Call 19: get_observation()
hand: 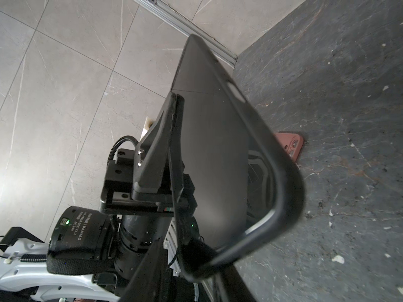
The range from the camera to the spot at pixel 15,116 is 0.50 m.
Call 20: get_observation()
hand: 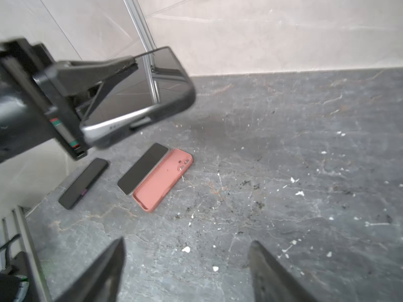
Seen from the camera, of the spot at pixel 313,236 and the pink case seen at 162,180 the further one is the pink case seen at 162,180.
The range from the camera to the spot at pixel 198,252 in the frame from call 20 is 0.26 m.
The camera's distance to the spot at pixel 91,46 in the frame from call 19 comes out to 0.58 m.
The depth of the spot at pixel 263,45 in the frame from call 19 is 0.57 m.
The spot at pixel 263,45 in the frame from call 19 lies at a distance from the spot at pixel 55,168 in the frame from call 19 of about 0.81 m.
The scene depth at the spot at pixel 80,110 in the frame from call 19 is 0.57 m.
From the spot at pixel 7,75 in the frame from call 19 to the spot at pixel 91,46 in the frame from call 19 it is 0.27 m.
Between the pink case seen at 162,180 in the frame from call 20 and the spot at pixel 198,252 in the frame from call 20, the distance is 0.17 m.
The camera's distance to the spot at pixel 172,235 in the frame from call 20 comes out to 0.29 m.
